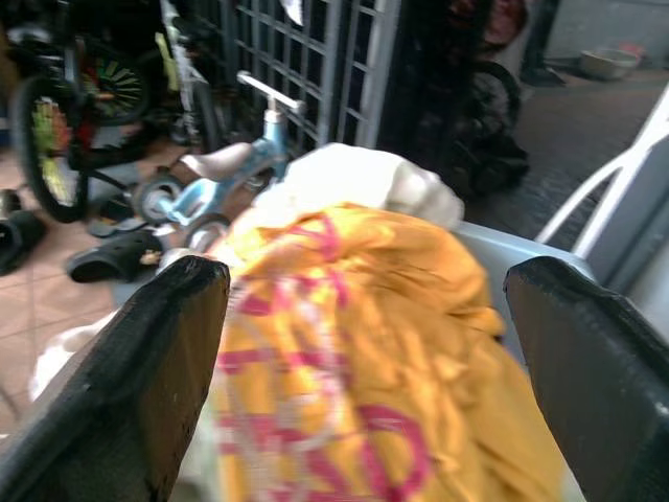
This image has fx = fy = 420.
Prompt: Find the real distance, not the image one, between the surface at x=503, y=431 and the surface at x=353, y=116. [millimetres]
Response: 1075

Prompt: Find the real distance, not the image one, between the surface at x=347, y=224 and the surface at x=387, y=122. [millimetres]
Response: 887

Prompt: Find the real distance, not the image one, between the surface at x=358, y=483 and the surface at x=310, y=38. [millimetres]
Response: 1279

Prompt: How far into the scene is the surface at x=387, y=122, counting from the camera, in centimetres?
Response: 115.3

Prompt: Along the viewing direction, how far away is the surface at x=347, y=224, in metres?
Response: 0.333

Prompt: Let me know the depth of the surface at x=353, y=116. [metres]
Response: 1.227

